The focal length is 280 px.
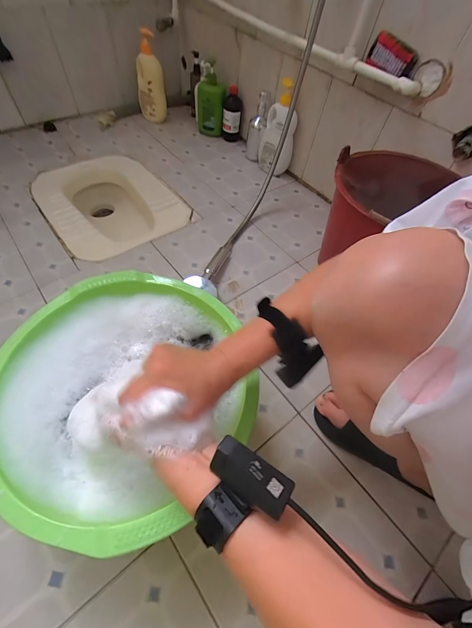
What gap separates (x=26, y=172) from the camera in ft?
3.01

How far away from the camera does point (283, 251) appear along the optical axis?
821mm

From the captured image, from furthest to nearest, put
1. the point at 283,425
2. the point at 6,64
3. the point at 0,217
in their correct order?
the point at 6,64
the point at 0,217
the point at 283,425

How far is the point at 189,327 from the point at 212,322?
0.04 metres

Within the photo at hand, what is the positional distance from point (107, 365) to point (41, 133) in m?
1.08

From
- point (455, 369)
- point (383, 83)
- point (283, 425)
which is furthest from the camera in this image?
point (383, 83)

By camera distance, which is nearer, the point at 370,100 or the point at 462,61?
the point at 462,61

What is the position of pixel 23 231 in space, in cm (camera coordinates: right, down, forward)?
(-59.0, -22.8, 77.3)

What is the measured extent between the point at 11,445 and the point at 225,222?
72.7 centimetres

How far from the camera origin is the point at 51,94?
102.0 centimetres

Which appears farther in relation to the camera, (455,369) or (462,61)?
(462,61)

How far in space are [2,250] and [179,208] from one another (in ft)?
1.61

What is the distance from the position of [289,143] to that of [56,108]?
2.941 ft

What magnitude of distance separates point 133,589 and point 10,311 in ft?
1.92

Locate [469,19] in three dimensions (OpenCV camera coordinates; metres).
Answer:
(0.503, -0.638, 0.602)

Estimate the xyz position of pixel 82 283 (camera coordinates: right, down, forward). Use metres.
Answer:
(-0.261, -0.052, 0.474)

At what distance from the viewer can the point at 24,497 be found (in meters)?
0.32

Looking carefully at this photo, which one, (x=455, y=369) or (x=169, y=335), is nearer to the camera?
(x=455, y=369)

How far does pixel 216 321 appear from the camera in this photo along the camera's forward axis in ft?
1.63

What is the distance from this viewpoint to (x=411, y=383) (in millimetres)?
201

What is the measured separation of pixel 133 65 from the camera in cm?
108.3

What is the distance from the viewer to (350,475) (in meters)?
0.51

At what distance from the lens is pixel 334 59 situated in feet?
2.29
